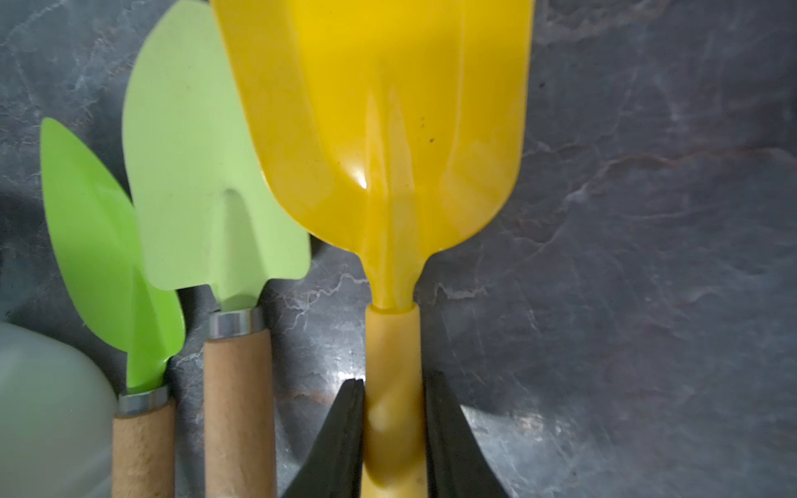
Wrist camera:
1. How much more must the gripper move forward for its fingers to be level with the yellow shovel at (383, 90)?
23 mm.
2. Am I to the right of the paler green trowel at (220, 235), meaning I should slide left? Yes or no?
Yes.
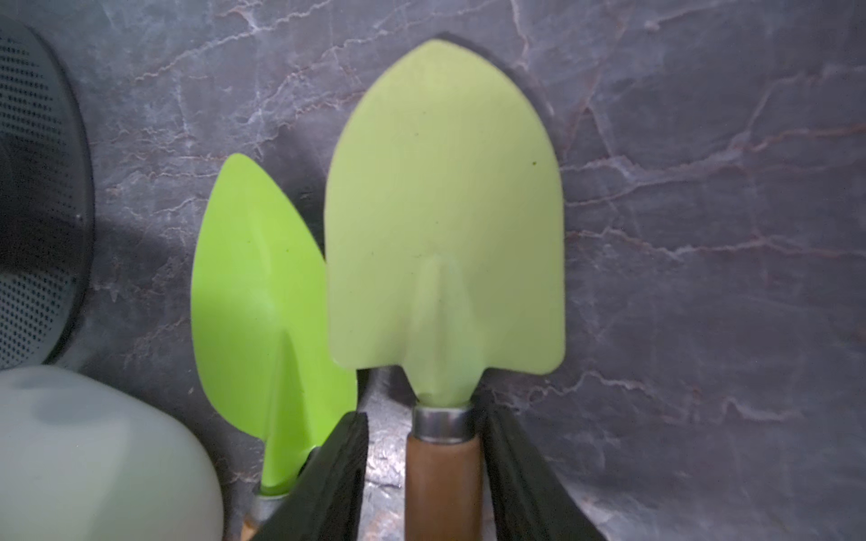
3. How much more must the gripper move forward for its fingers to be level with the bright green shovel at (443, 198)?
34 mm.
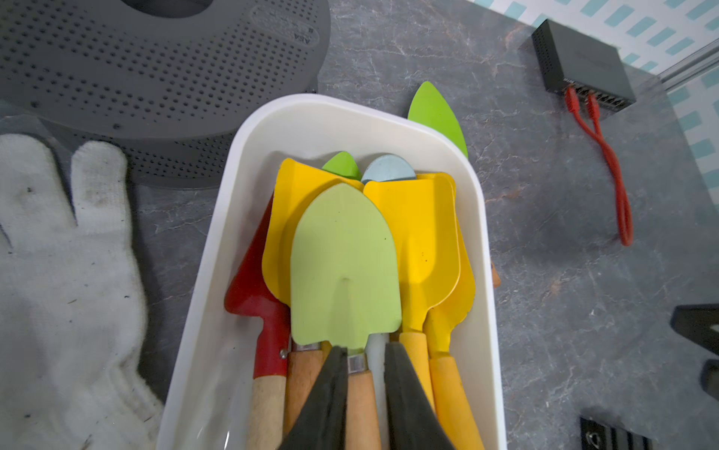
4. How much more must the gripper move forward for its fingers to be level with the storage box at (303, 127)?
101 mm.
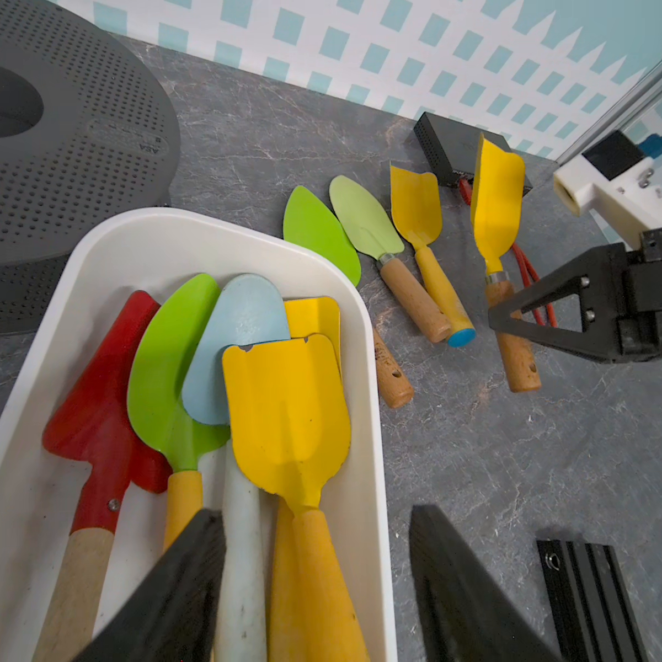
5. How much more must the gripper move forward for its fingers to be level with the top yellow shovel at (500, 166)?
273 mm.
